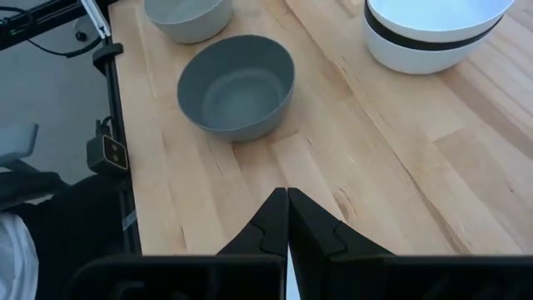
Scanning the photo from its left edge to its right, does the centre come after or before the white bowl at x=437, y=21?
before
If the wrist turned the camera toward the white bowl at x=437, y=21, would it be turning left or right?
right
